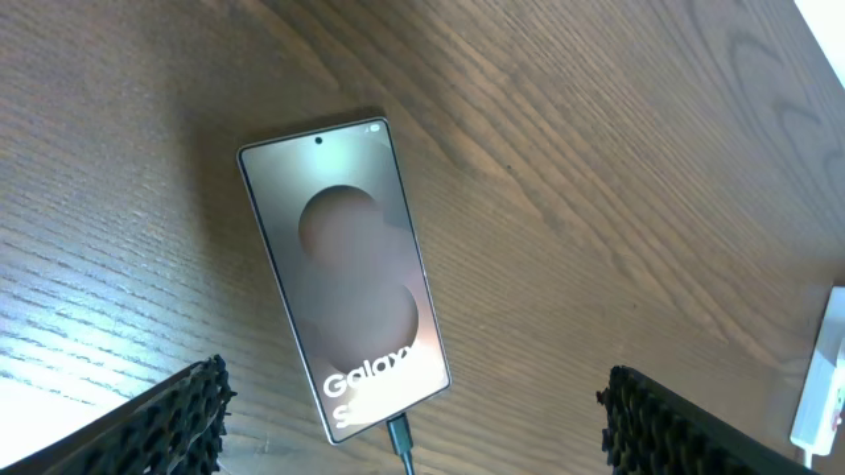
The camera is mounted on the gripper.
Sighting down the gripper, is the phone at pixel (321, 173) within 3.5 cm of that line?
nope

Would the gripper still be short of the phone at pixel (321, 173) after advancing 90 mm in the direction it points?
yep

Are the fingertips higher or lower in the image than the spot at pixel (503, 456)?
higher

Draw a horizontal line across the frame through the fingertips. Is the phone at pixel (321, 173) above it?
yep

